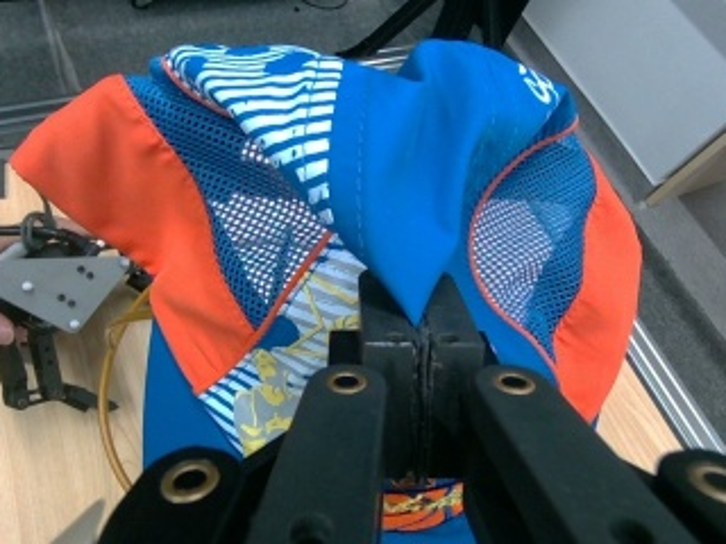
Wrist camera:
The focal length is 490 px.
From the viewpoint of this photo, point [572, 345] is 0.129 meters away.
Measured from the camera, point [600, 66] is 1.455 meters away.
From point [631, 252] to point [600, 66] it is 1.581 meters.
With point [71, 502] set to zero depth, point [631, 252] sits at -0.222 meters.
